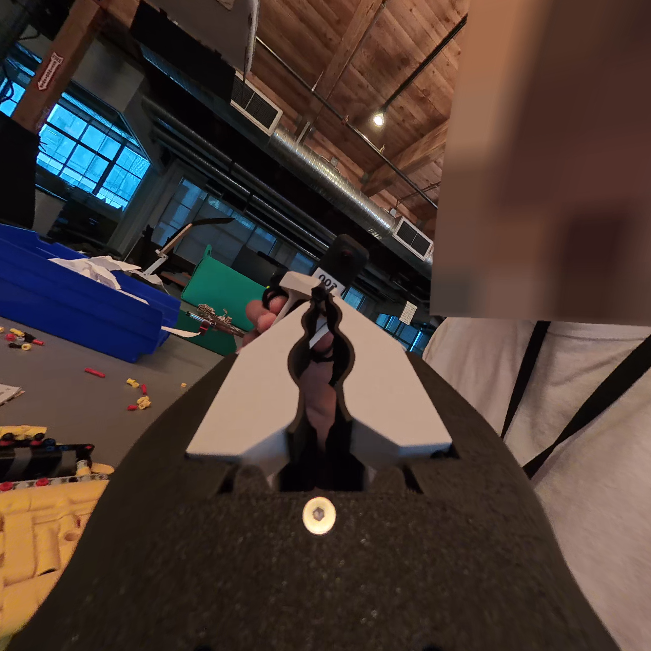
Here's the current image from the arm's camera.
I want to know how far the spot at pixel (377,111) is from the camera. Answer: roughly 3.14 meters
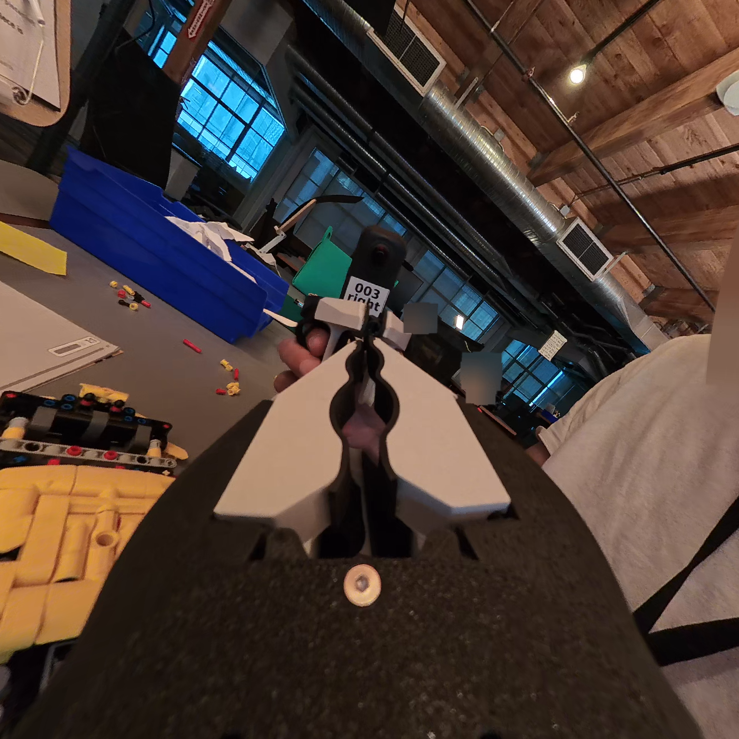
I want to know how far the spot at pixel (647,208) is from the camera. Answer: roughly 3.30 meters
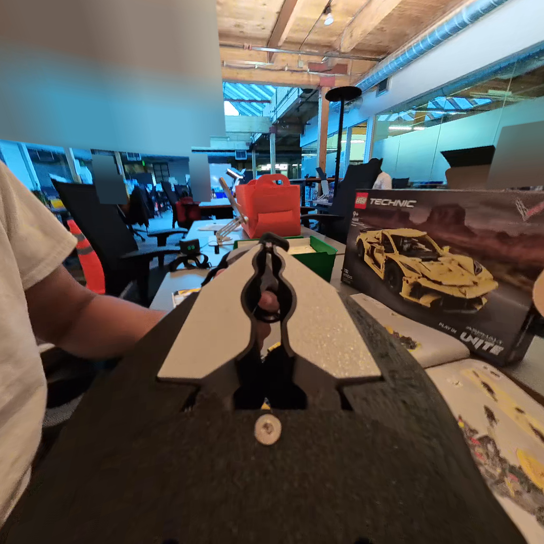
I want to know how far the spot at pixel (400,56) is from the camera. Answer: roughly 3.37 meters
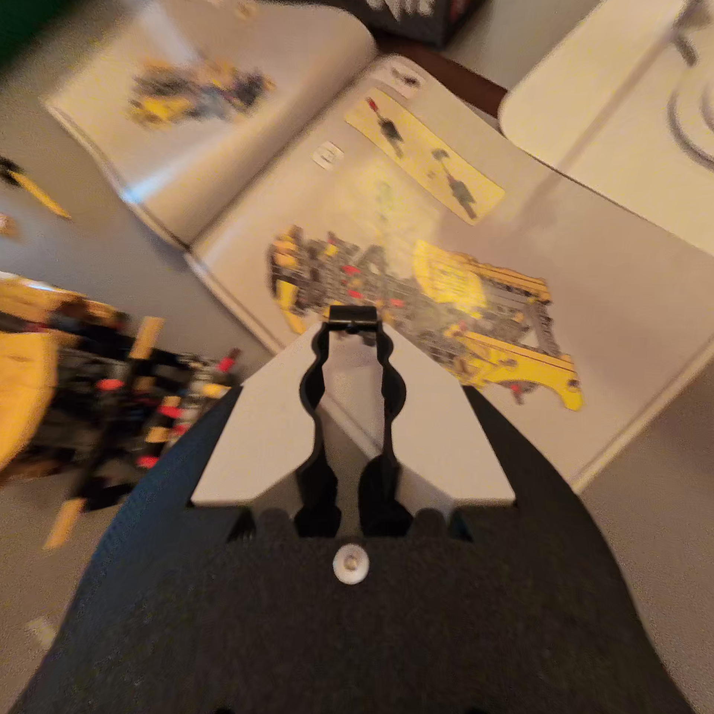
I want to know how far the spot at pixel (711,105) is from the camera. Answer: roughly 0.16 meters
